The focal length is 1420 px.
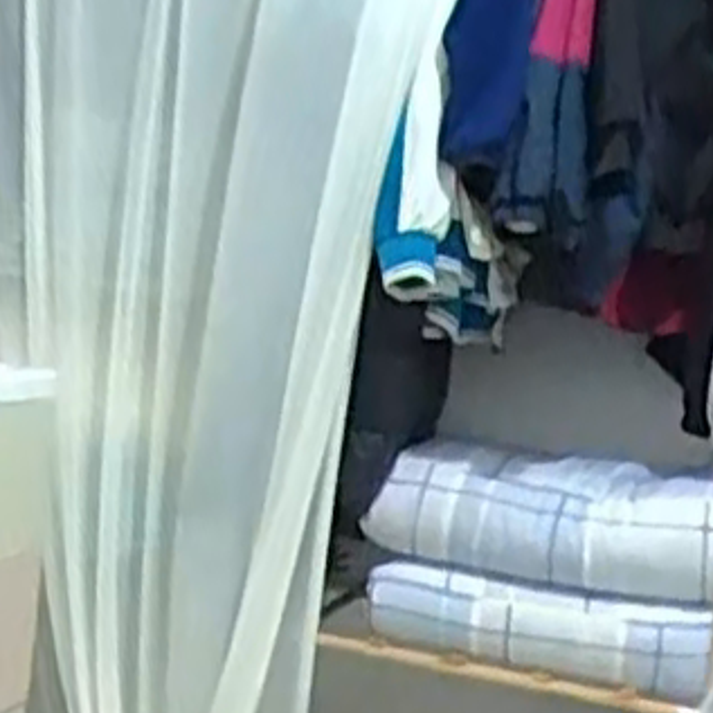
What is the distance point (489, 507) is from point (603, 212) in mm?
356

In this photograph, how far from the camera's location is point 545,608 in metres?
1.601

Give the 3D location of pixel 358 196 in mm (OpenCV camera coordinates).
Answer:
(3, -165, 1484)

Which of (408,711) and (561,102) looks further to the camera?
(408,711)

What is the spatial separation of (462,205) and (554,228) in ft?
0.388

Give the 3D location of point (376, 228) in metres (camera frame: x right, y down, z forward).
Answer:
(0.022, -0.137, 1.530)

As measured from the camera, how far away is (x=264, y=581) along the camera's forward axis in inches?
63.88

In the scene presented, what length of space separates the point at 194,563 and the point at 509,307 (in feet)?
1.568

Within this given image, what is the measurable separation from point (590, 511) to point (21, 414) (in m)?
0.650

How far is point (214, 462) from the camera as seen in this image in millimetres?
1545

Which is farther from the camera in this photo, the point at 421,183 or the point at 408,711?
the point at 408,711

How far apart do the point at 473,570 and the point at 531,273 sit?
0.350 m

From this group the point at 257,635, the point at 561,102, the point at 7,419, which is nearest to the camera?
the point at 7,419

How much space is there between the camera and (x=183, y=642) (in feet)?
5.176

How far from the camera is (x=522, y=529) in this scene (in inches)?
63.20

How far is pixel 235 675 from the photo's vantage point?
1620 mm

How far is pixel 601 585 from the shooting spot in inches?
61.41

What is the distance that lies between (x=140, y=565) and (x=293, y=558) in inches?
6.86

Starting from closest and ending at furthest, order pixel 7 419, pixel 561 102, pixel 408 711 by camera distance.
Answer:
pixel 7 419 < pixel 561 102 < pixel 408 711

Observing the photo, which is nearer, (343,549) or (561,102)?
(561,102)

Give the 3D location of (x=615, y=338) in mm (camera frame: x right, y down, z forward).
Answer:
(328, -23, 1787)

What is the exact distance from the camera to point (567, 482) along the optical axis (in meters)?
1.648

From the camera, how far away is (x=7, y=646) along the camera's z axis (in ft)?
4.381
